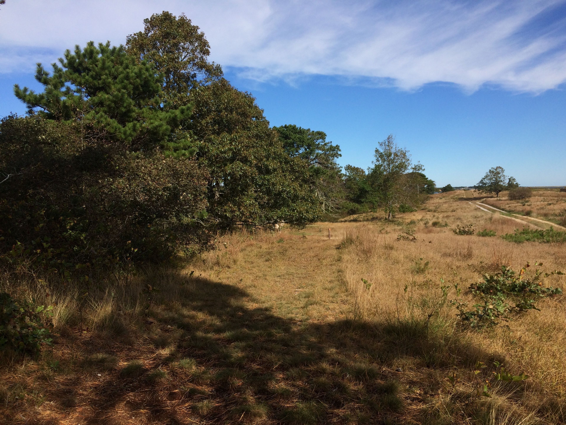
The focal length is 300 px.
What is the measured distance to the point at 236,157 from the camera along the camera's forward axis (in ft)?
42.4

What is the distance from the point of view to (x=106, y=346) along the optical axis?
11.8 feet

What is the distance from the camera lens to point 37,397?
2449mm

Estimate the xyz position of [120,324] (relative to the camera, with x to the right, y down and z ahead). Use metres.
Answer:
(-2.21, 1.52, 4.11)

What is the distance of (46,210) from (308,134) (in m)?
28.1

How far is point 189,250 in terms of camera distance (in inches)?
321

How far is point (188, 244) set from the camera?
779 centimetres

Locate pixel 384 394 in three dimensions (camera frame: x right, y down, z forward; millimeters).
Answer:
(979, 1757, 2916)

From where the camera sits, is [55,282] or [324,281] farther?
[324,281]

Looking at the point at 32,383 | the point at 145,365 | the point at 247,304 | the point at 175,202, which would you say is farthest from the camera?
the point at 175,202

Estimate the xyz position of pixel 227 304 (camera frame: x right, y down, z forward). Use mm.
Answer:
(-1074, 1777, 5832)

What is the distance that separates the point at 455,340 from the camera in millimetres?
3795

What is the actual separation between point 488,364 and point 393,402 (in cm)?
148

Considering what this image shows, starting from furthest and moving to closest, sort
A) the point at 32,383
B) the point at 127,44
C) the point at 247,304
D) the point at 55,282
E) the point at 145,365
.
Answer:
the point at 127,44, the point at 247,304, the point at 55,282, the point at 145,365, the point at 32,383

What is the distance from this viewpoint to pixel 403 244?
40.7 ft

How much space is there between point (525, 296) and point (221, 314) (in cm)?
546

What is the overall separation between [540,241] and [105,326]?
58.3ft

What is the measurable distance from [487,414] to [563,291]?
19.1 feet

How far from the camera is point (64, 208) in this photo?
5469 mm

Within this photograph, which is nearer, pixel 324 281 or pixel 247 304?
pixel 247 304

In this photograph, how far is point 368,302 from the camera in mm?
5457

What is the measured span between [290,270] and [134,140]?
647 centimetres

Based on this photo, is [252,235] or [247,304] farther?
[252,235]
